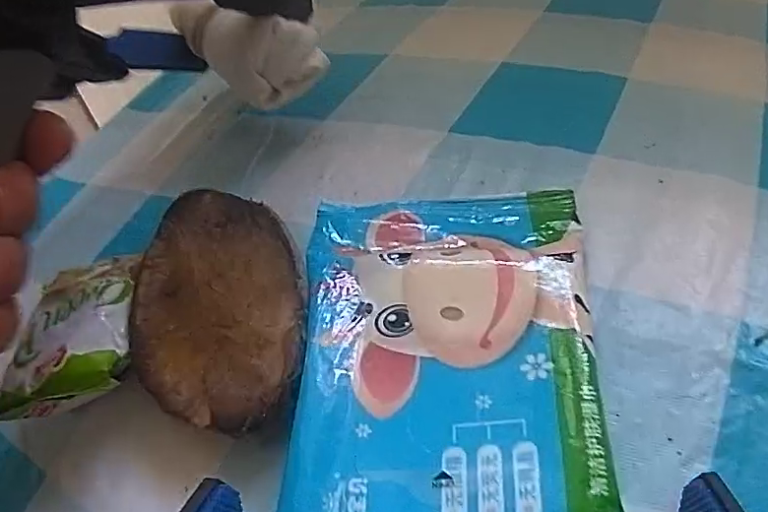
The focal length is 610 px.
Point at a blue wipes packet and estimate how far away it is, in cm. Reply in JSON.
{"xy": [449, 480], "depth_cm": 12.0}
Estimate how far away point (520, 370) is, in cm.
13.4
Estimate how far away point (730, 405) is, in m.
0.134
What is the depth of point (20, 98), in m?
0.117
